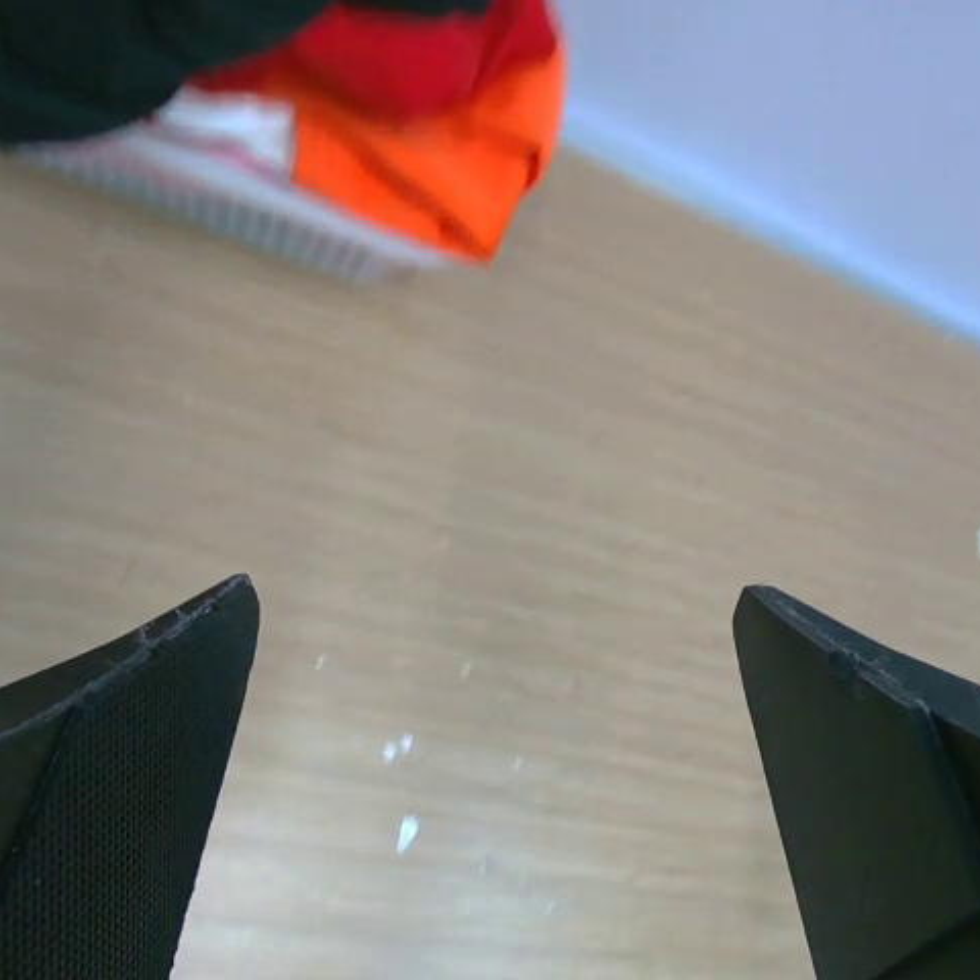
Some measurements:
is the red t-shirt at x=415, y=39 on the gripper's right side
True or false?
False.

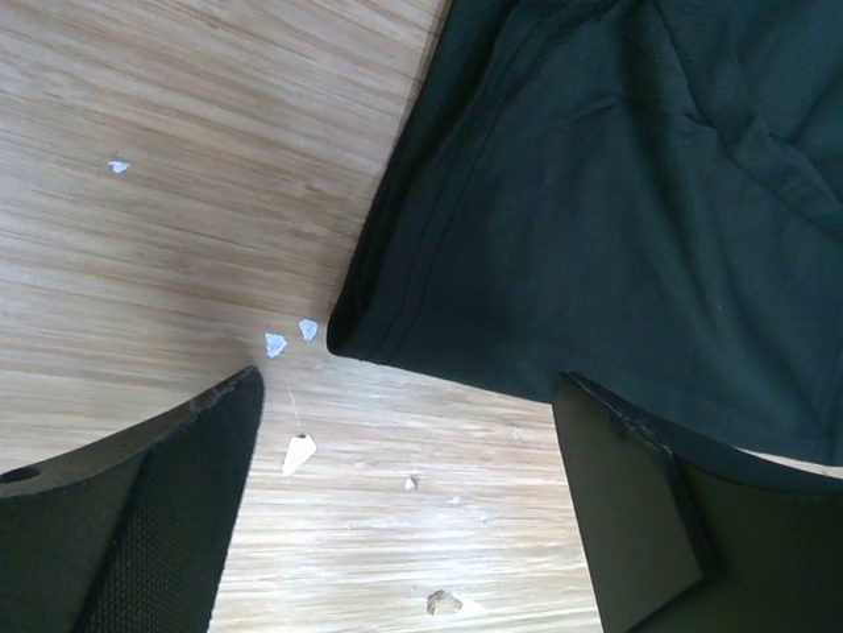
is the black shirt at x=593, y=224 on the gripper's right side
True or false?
True.

